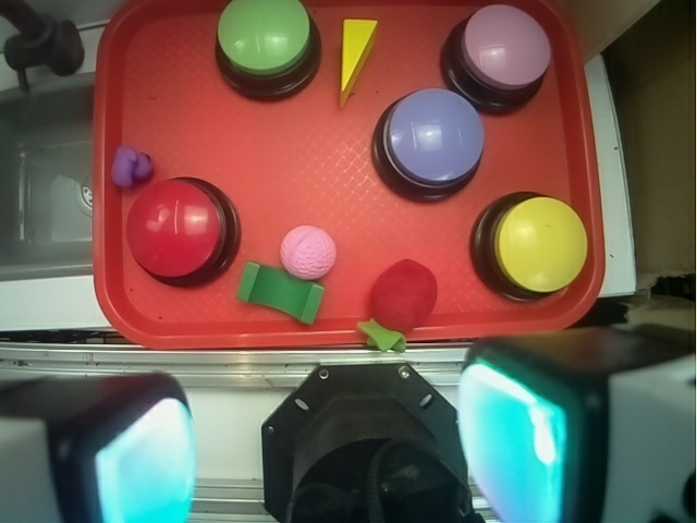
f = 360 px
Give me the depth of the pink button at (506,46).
The camera is 26.1 cm from the pink button at (506,46).

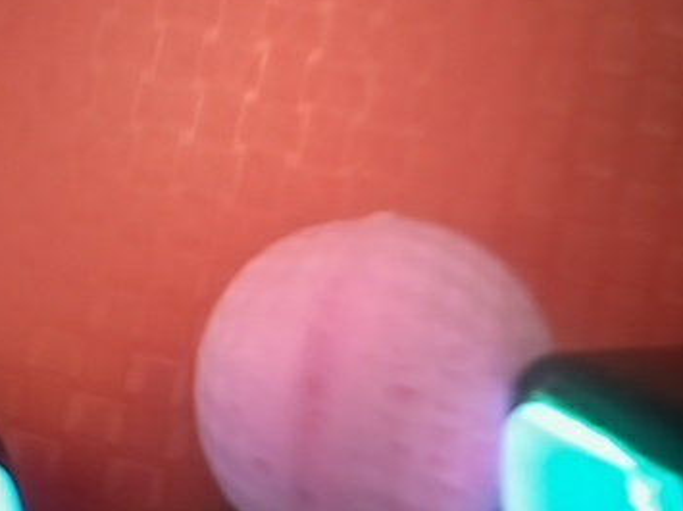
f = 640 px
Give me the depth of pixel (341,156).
The camera is 9.9 cm from pixel (341,156).

